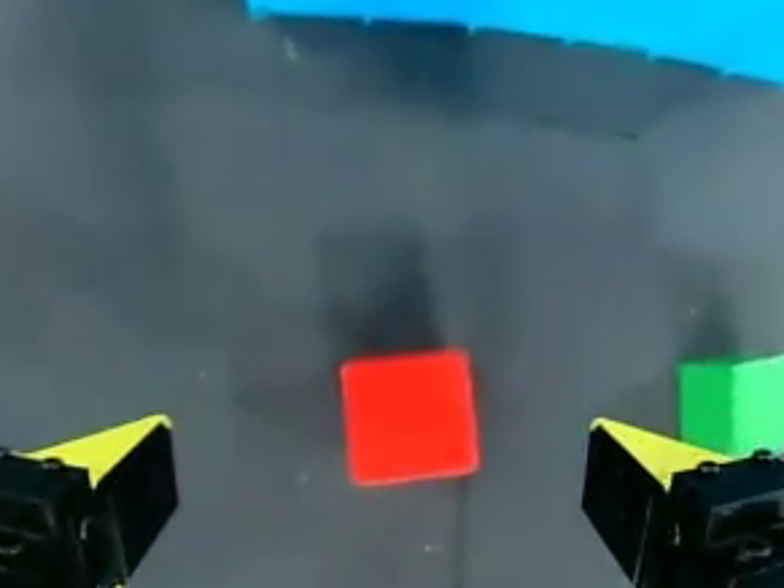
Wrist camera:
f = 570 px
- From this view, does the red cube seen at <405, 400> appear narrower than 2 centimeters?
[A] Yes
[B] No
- B
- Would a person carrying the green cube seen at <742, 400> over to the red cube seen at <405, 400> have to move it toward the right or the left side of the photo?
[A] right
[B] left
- B
